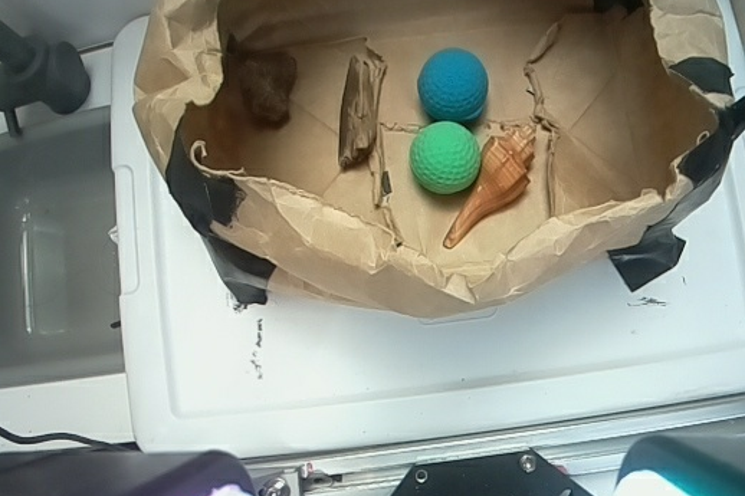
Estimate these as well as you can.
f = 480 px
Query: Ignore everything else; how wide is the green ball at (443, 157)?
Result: 4.0 cm
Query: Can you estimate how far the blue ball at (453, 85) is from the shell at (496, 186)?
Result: 6.0 cm
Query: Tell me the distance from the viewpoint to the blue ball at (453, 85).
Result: 25.9 cm
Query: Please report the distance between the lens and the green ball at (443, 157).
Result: 25.5 cm
